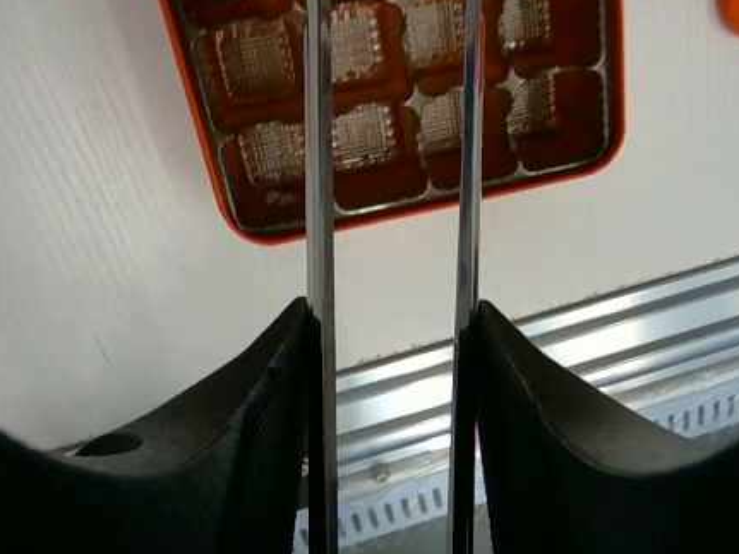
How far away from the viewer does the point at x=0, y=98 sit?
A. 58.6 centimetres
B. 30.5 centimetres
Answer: B.
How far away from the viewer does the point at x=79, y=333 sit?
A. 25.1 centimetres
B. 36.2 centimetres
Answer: B.
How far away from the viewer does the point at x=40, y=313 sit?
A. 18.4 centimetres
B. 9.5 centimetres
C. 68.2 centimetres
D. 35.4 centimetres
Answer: D.
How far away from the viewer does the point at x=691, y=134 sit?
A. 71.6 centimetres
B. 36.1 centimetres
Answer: B.
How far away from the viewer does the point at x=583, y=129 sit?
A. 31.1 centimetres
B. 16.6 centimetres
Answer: A.
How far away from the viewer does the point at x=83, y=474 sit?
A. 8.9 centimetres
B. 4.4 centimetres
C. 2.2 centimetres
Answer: B.
